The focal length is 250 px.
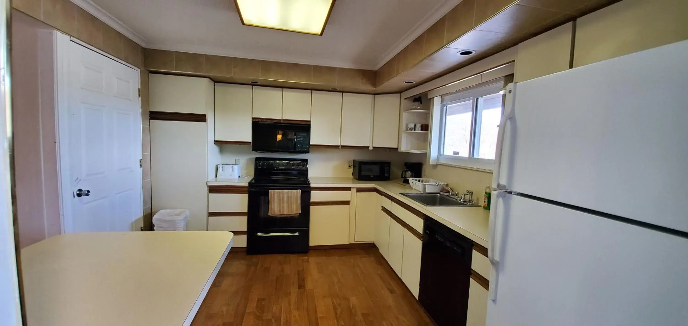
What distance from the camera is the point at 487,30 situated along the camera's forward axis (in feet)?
4.62

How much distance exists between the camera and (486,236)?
4.54ft

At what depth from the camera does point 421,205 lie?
201cm

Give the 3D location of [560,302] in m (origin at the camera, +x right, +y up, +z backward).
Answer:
(0.73, -0.47, -0.84)

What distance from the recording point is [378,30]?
2053 millimetres

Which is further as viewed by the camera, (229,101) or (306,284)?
(229,101)

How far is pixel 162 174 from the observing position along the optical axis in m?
2.70

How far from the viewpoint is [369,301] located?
7.08 feet

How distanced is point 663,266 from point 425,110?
249 centimetres

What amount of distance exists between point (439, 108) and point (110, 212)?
10.7 feet

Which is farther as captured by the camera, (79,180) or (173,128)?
(173,128)

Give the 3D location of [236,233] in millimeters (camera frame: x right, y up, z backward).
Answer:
(-1248, -816, -2902)

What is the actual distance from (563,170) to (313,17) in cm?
165

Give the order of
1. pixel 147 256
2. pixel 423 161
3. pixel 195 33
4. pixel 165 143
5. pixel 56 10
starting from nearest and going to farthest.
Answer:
1. pixel 147 256
2. pixel 56 10
3. pixel 195 33
4. pixel 165 143
5. pixel 423 161

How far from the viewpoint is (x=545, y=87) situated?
3.00ft

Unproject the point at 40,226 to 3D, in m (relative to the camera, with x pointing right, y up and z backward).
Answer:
(-1.83, -0.38, -1.50)

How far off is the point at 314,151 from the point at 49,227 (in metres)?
2.47

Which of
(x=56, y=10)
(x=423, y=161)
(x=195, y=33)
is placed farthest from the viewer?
(x=423, y=161)

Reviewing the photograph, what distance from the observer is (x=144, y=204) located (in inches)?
101

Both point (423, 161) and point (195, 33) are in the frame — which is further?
point (423, 161)

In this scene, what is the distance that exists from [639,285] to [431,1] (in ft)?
5.44

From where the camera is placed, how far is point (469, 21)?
142cm

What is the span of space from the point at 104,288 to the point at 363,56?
2.59 metres
